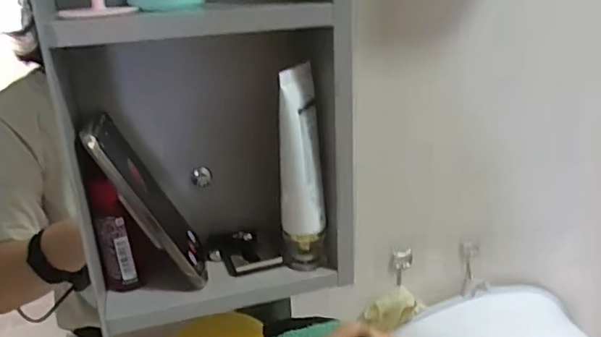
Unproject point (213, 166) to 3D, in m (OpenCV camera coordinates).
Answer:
(-0.083, -0.002, 0.520)

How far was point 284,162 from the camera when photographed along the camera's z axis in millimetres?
450

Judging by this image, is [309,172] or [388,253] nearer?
[309,172]

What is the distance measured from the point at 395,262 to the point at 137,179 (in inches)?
13.22

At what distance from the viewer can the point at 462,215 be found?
65.6 centimetres

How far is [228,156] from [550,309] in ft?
1.518

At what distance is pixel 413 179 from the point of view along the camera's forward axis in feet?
2.057

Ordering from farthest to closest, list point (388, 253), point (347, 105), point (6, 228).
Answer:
point (6, 228) → point (388, 253) → point (347, 105)

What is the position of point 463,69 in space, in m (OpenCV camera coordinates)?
(0.183, -0.111, 0.609)

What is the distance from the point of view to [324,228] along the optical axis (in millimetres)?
483

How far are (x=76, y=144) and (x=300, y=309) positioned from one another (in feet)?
1.067

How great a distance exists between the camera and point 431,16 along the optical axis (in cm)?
56.7

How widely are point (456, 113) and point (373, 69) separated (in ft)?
0.384

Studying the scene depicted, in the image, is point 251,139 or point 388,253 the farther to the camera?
point 388,253

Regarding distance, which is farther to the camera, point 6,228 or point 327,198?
point 6,228

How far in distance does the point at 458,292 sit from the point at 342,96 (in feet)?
1.216

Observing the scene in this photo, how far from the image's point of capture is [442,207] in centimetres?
64.3

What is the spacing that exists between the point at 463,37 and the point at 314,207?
0.273 metres

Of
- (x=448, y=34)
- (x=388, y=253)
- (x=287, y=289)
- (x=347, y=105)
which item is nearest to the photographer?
(x=347, y=105)

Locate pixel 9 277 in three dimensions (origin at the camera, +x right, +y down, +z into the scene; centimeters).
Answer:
(-40.1, 15.0, 74.8)

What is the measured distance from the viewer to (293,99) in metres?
0.427

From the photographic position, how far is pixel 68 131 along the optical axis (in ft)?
1.305

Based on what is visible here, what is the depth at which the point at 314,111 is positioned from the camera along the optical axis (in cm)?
46.2
